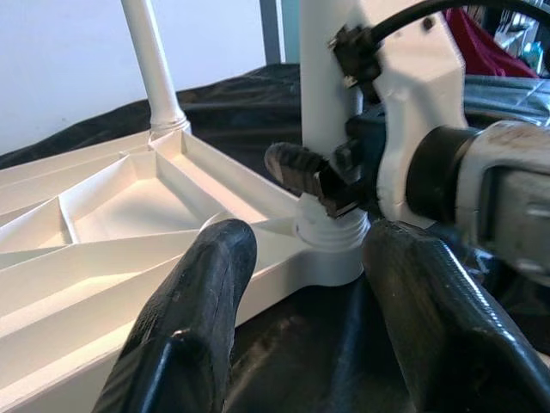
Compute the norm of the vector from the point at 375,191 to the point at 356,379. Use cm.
9.4 cm
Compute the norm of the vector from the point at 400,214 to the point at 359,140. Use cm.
4.4 cm
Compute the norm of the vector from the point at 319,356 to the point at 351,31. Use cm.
15.9 cm
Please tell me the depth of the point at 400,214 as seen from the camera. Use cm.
Somewhere near 17.4 cm.
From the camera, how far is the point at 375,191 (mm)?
183 mm, roughly.
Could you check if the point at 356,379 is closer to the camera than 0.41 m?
yes
